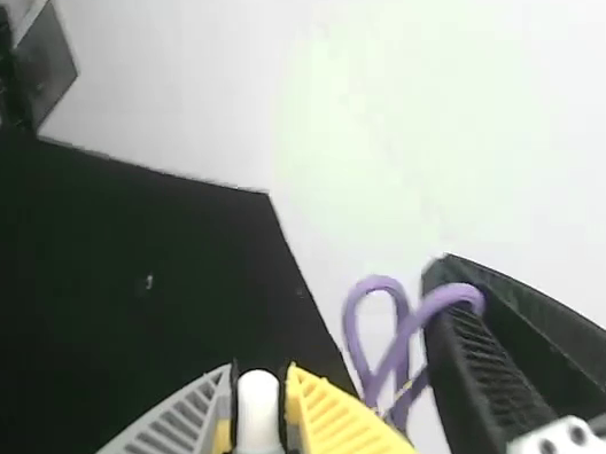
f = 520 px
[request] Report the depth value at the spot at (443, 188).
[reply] About 0.684 m.
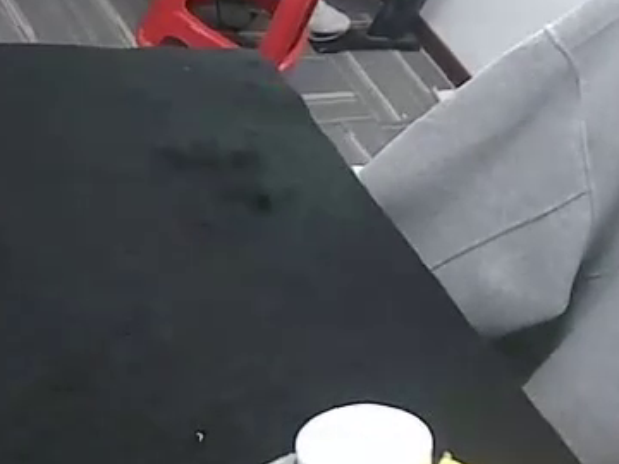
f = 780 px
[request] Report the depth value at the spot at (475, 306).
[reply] About 0.730 m.
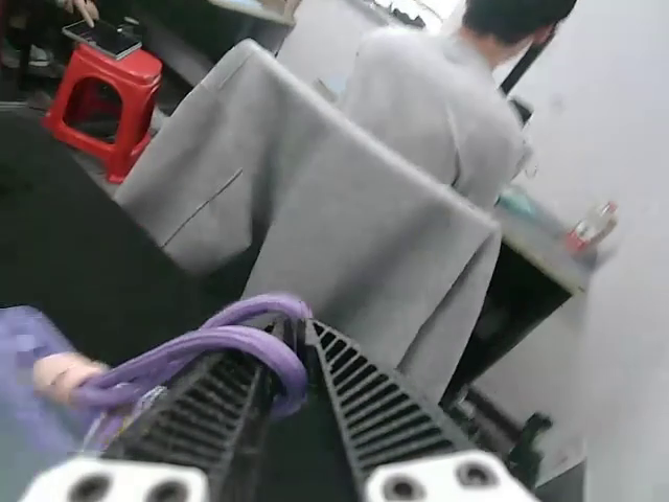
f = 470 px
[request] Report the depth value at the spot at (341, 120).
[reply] About 0.613 m.
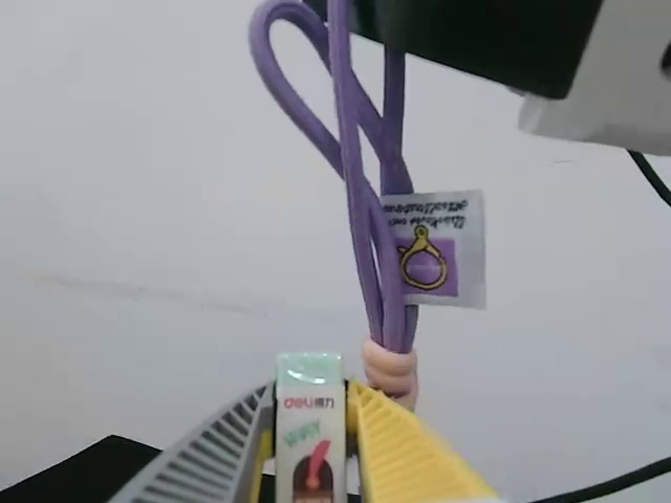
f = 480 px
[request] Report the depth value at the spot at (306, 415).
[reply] About 0.139 m.
